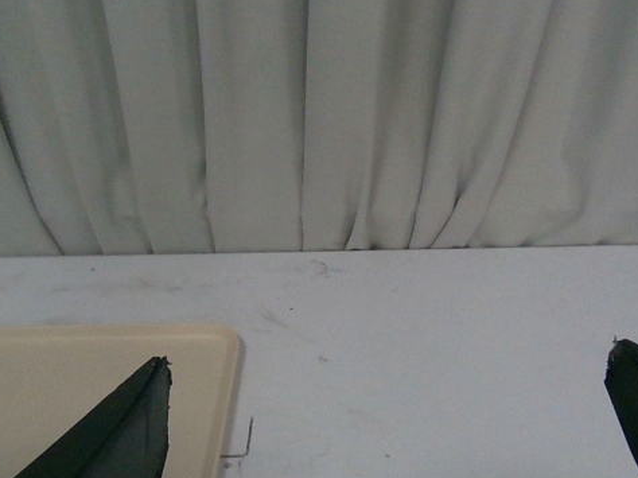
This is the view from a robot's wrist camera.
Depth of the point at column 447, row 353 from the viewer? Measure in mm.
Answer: 478mm
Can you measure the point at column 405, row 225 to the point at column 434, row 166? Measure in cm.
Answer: 9cm
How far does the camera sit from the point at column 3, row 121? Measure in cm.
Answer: 53cm
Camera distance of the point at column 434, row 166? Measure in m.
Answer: 0.54m
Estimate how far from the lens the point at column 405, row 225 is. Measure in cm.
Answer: 60cm
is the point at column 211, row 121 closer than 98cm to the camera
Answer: Yep
